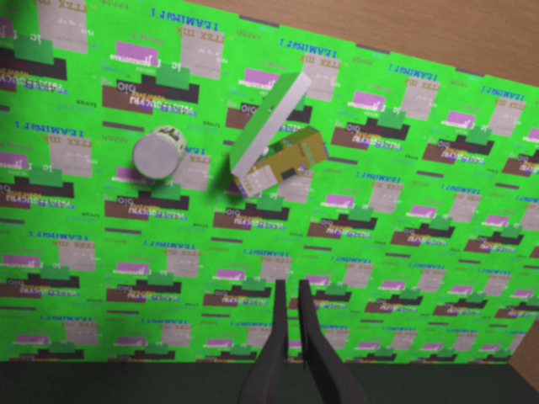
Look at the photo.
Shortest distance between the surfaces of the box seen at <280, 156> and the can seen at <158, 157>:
0.091 metres
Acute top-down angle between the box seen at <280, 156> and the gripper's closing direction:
25°
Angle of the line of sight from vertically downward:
24°
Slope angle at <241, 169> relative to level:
0°
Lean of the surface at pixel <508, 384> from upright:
0°
